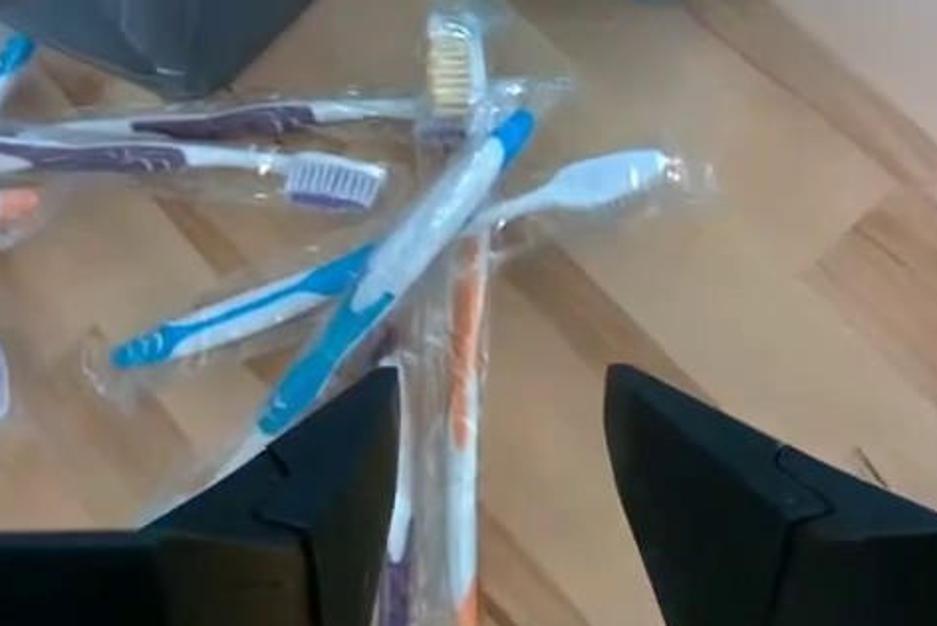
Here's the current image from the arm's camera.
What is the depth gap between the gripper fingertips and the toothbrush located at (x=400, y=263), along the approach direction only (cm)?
8.1

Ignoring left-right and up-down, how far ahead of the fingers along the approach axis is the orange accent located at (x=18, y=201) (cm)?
10.0

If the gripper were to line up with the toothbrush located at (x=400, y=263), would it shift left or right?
left

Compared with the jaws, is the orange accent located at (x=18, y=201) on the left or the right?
left

